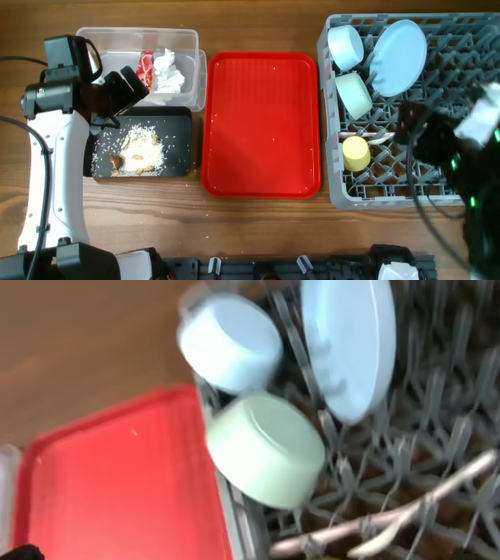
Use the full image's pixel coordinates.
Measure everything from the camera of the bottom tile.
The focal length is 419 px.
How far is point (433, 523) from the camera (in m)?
0.392
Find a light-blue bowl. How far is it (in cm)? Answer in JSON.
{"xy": [230, 345], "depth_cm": 43.2}
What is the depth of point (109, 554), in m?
0.501
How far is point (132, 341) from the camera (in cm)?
65.8
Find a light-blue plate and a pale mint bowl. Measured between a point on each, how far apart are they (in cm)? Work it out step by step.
Light-blue plate: pixel (351, 312), depth ≈ 42.3 cm
Pale mint bowl: pixel (266, 445), depth ≈ 35.6 cm
Offset in the image plane ≈ 15.8 cm
Depth offset = 42.3 - 35.6 = 6.7 cm
Total distance = sqrt(offset in the image plane^2 + depth offset^2) = sqrt(15.8^2 + 6.7^2) = 17.2 cm
